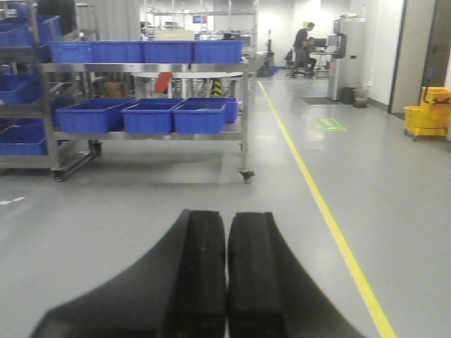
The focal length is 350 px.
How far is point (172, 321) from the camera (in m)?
0.065
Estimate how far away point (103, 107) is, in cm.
287.2
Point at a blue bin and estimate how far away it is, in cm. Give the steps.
Position in the image: (208, 51)
Opposite edges: (194, 51), (241, 51)
Apparent span = 241 - 194 = 47 px
Actual span ≈ 33.3 cm
Distance = focal length * actual span / apparent span = 350 * 33.3 / 47 = 248.0 cm
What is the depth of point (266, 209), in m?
2.182
